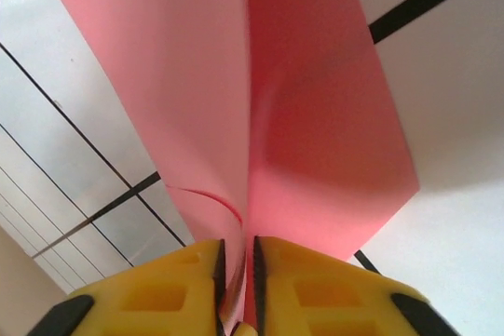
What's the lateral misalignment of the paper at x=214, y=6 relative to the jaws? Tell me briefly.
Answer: 6 mm to the left, approximately.
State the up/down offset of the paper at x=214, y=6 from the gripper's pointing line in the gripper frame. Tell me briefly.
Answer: 58 mm up in the wrist view.
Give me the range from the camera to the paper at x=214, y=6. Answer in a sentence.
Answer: The paper at x=214, y=6 sits about 86 mm away.
